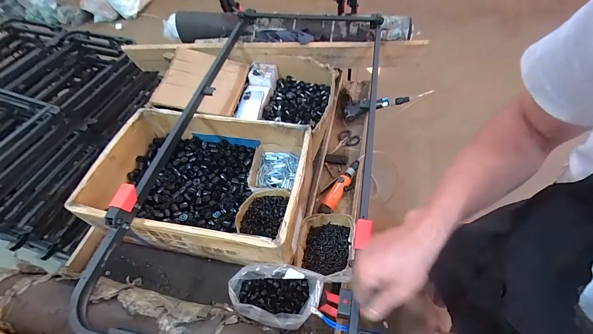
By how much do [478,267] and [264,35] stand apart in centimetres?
97.6

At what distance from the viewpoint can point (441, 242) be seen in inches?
14.67

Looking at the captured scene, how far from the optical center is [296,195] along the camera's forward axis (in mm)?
634

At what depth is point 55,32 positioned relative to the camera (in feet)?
5.547

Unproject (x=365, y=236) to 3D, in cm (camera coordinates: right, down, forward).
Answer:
(11.5, 11.6, 48.6)

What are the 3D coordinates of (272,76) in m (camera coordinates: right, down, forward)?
(-0.085, -0.321, 1.021)

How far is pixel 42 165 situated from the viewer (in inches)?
46.31

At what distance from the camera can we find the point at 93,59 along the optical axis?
1729 millimetres

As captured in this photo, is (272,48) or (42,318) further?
(272,48)

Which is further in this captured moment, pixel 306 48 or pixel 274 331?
pixel 306 48

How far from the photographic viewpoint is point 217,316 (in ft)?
1.718

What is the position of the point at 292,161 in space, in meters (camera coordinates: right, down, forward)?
(-0.011, -0.017, 0.844)

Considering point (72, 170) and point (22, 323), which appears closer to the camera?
point (22, 323)

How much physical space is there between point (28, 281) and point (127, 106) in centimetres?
155.8

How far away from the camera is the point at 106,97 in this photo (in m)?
1.882

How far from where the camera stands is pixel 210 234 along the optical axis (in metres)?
0.599

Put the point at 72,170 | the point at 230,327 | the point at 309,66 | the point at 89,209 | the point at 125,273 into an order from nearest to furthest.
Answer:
the point at 230,327
the point at 89,209
the point at 125,273
the point at 309,66
the point at 72,170

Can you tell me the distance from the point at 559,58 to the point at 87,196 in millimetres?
883

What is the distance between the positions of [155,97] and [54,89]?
1.581 m

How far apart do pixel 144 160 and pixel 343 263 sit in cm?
63.6

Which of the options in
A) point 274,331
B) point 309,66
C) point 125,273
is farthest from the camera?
point 309,66

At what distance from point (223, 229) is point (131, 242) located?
0.262 metres

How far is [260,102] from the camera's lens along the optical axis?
3.265 feet
